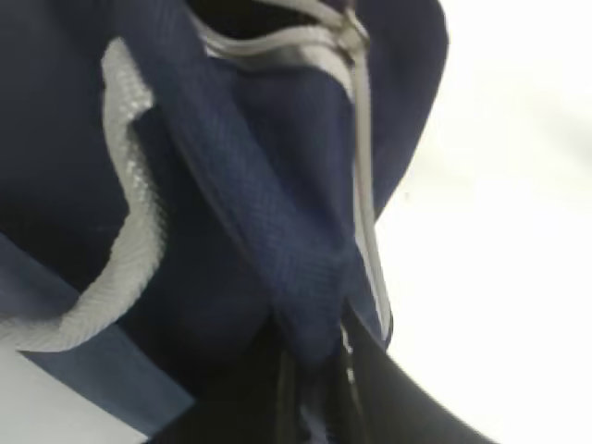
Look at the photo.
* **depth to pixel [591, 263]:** 15.3 inches
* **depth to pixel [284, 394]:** 2.9 inches
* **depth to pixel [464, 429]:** 2.5 inches
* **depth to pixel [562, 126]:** 17.5 inches
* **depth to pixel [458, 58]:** 17.6 inches
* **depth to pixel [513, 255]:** 14.9 inches
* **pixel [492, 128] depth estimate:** 16.8 inches
